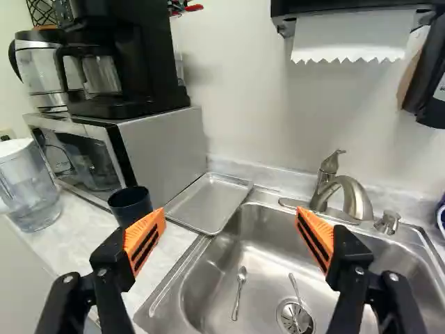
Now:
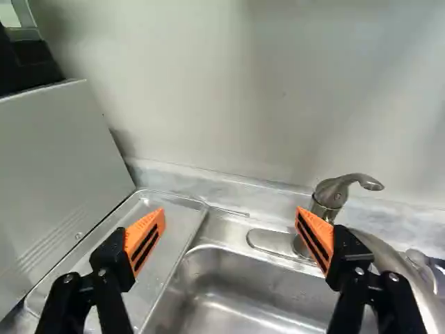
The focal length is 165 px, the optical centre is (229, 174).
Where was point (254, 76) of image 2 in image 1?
[289, 105]
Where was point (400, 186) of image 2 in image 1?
[381, 172]
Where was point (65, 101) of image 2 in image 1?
[192, 114]
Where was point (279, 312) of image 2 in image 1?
[298, 257]
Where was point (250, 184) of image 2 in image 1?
[282, 169]
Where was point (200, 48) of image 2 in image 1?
[261, 91]
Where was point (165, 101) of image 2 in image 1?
[236, 117]
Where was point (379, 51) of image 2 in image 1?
[355, 94]
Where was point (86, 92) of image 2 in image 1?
[199, 111]
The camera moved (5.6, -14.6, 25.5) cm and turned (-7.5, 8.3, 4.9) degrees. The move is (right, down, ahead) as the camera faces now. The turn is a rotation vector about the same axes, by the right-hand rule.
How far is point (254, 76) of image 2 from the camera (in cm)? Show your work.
In image 1: (289, 105)
Lens distortion: small
With the camera's turn undone = (289, 105) rotated by (7.5, -8.3, -4.9) degrees = (259, 77)
Shift in x = 259 - 254 = 5 px, too small to triangulate
Depth by eye ≈ 29.6 cm
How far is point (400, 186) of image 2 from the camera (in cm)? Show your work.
In image 1: (381, 172)
Lens distortion: too large to triangulate
Depth by eye ≈ 33.8 cm
